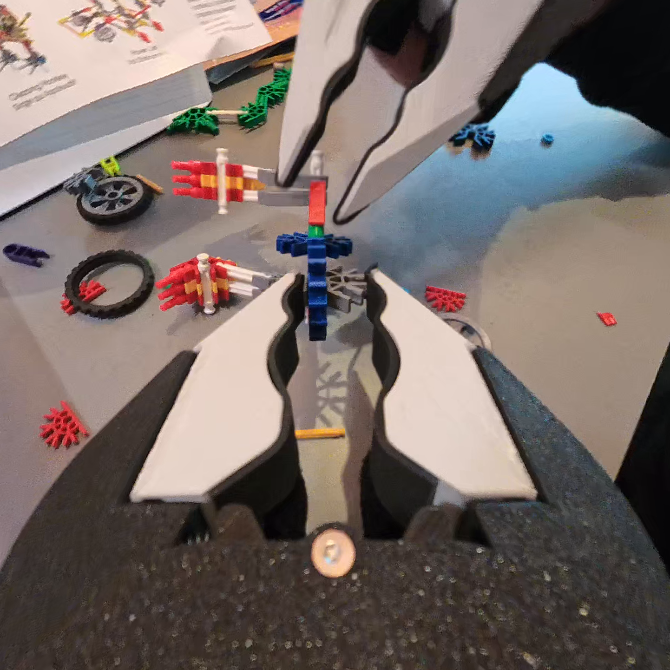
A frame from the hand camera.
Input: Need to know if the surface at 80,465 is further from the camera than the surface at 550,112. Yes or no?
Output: no
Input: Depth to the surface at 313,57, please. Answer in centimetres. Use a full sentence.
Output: The range from the camera to the surface at 313,57 is 12.4 cm.
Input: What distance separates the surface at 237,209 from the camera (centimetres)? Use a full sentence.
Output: From the viewpoint of this photo, the surface at 237,209 is 25.2 cm away.
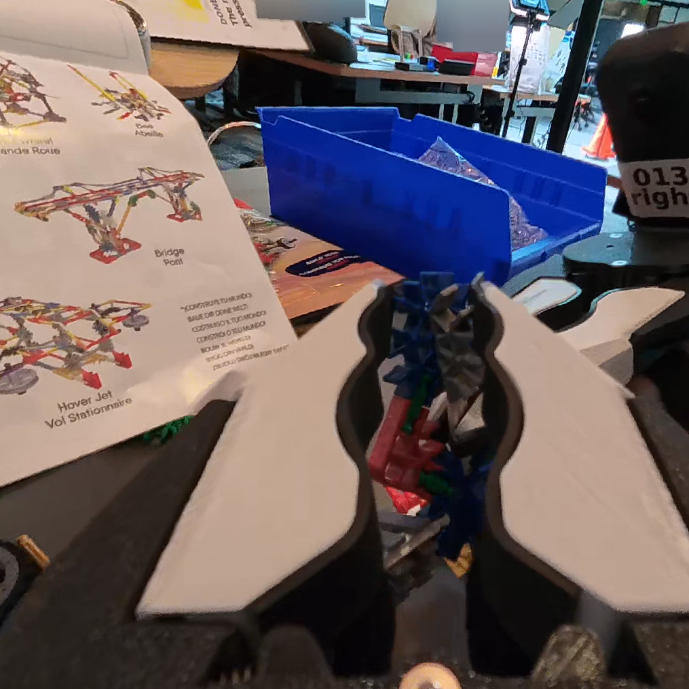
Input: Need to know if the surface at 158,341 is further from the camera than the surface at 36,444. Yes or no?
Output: yes
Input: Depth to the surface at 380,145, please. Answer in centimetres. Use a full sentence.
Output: The range from the camera to the surface at 380,145 is 67.3 cm.
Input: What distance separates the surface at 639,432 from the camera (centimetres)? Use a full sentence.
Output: From the viewpoint of this photo, the surface at 639,432 is 8.0 cm away.
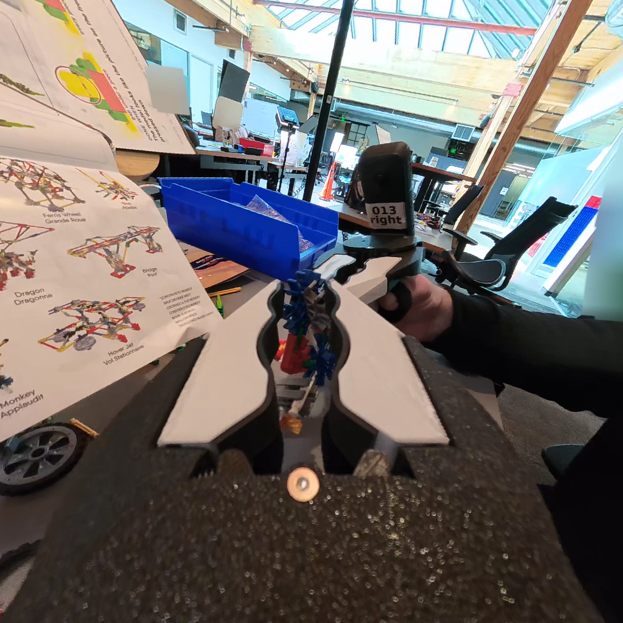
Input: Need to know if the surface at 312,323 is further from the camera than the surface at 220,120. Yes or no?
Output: no
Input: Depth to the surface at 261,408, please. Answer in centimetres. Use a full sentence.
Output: The range from the camera to the surface at 261,408 is 6.9 cm.
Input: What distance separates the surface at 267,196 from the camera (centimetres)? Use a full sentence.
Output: From the viewpoint of this photo, the surface at 267,196 is 62.4 cm away.
